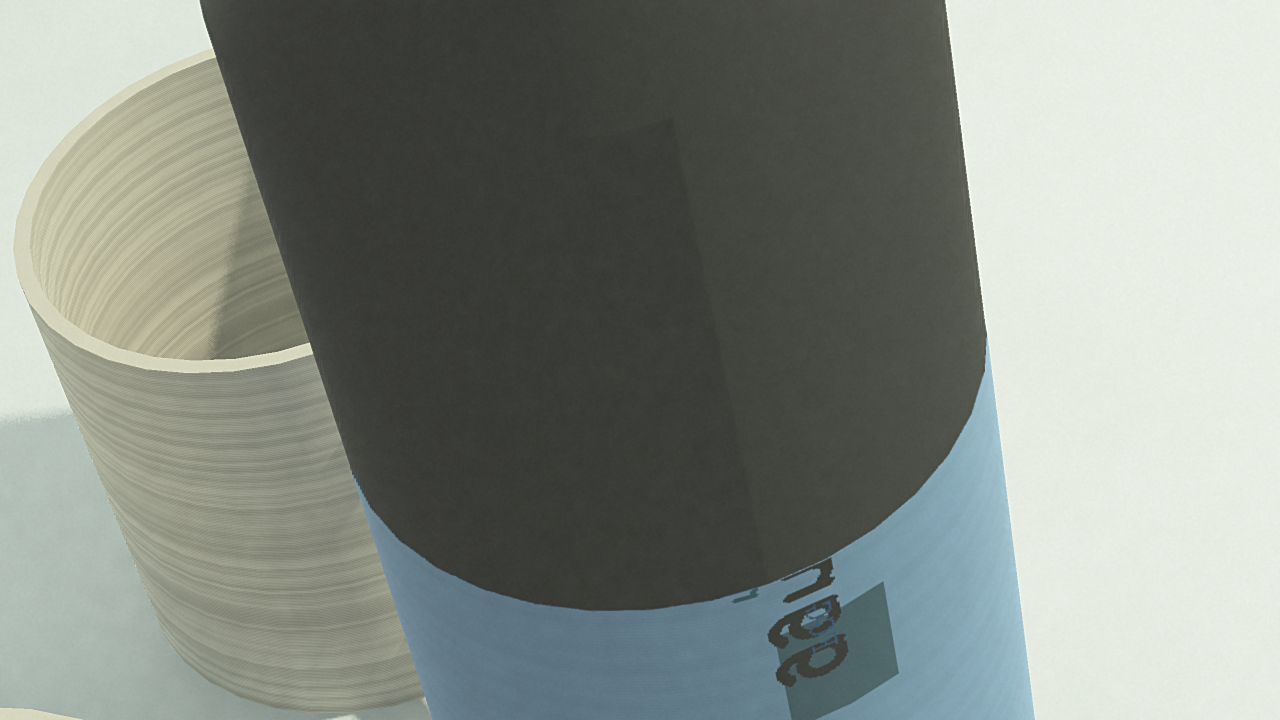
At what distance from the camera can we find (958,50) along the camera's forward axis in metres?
0.715

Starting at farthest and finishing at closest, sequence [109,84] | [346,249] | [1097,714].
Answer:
[109,84] > [1097,714] > [346,249]

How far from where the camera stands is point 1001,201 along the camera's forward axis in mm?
678

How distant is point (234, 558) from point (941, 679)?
183 mm

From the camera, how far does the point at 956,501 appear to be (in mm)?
421

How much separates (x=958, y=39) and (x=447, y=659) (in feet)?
1.052

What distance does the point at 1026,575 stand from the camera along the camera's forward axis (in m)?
0.603

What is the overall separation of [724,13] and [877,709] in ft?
0.385

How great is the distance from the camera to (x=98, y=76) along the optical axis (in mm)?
760

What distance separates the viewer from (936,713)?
0.439 metres

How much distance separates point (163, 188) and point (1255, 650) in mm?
222

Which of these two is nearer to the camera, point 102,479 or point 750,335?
point 750,335

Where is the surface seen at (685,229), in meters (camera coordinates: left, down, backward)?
(-0.005, -0.015, -0.362)

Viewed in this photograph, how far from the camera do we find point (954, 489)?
420 mm

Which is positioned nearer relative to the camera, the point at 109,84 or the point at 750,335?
the point at 750,335

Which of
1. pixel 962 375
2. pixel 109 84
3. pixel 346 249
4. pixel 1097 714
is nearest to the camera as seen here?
pixel 346 249

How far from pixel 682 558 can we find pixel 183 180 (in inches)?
9.74

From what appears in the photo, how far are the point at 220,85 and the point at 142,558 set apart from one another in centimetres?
9.0

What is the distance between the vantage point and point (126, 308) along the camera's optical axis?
621 millimetres

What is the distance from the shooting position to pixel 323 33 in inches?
14.05

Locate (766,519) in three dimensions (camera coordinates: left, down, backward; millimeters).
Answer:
(-16, 20, -397)

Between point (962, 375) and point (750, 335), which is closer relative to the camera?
point (750, 335)

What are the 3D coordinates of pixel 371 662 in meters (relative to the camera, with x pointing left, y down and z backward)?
(0.050, 0.056, -0.597)
